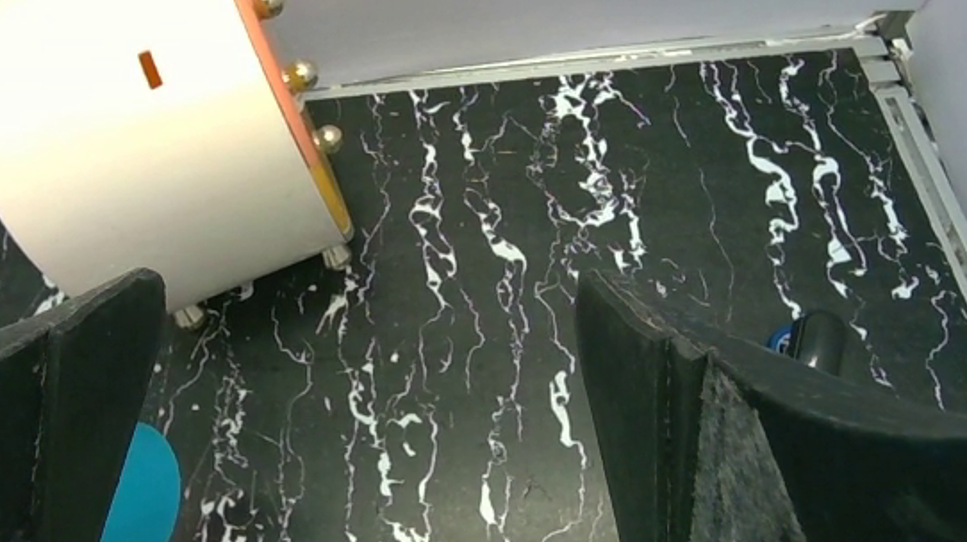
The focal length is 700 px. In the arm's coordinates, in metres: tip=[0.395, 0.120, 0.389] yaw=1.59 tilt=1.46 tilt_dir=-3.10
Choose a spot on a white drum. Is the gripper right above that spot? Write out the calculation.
White drum: pixel (129, 125)
Where the gripper would land: (486, 530)
Offset right in the picture ≈ -0.162 m
Offset up in the picture ≈ 0.173 m
Picture right, in the arm's axes = (cos(yaw), sin(yaw)) = (cos(1.59), sin(1.59)) = (-0.019, 1.000)
Picture up, in the arm's axes = (-sin(yaw), cos(yaw)) = (-1.000, -0.019)
Move = offset right · picture right + offset up · picture up = -0.162 · (-0.019, 1.000) + 0.173 · (-1.000, -0.019) = (-0.170, -0.165) m
Target = tip + move = (0.395, 0.120) + (-0.170, -0.165) = (0.225, -0.045) m
Distance to move = √((-0.170)² + (-0.165)²) = 0.237 m
Lined up (within 0.02 m)? 0.237 ≥ 0.02, so no
